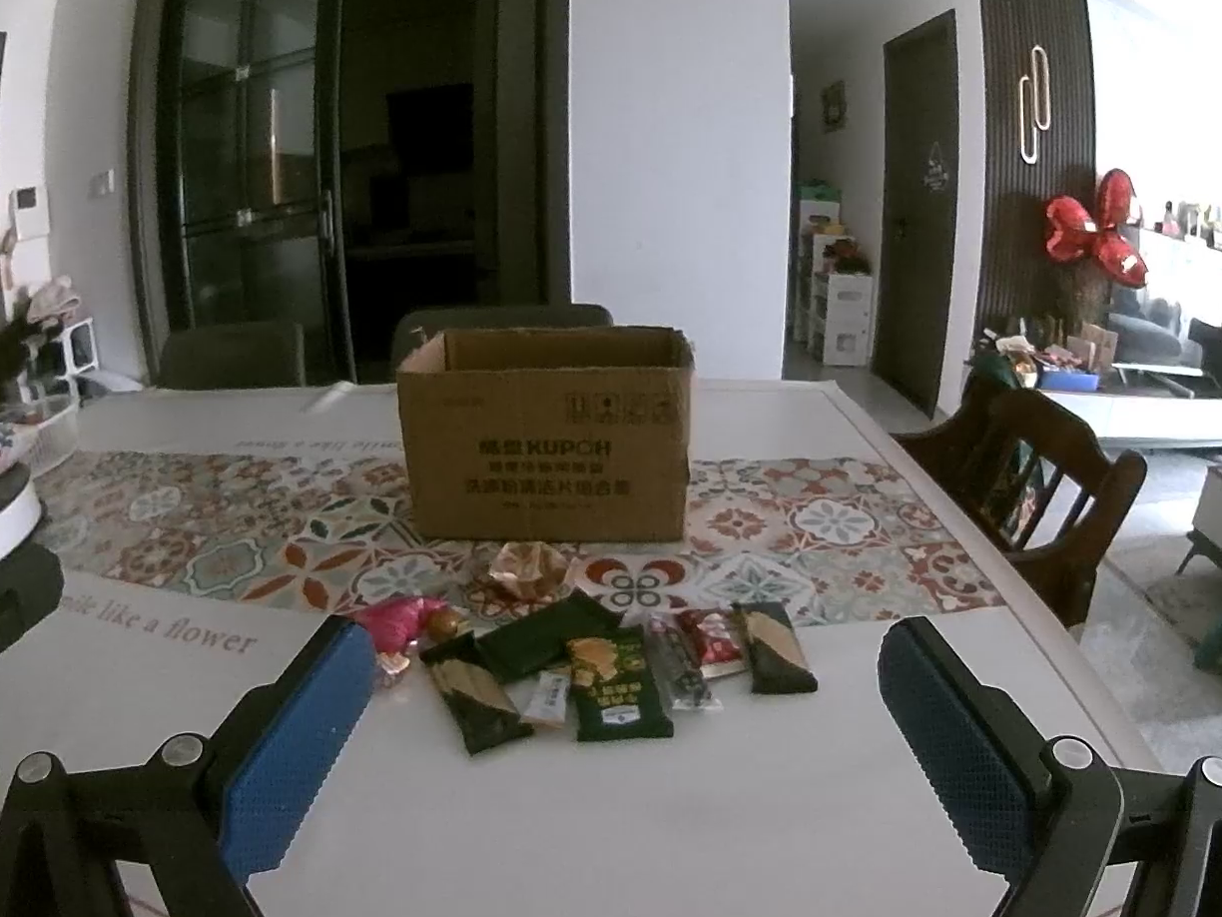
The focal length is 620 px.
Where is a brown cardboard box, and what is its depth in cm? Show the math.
Position in the image: (548, 436)
Edge pixels: (402, 434), (688, 434)
Apparent size = 688 - 402 = 286 px
Real size ~ 22.4 cm
Distance from the camera = focal length * real size / apparent size = 620 * 22.4 / 286 = 48.6 cm
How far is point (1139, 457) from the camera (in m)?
0.47
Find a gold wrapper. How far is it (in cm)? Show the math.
Position in the image: (526, 570)
Edge pixels: (500, 550), (557, 591)
Apparent size = sqrt((557 - 500)**2 + (591 - 550)**2) = 70 px
Real size ~ 5.0 cm
Distance from the camera = focal length * real size / apparent size = 620 * 5.0 / 70 = 44.3 cm
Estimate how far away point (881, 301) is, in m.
3.50
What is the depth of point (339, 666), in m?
0.09
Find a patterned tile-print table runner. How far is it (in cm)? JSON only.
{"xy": [837, 539], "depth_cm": 50.7}
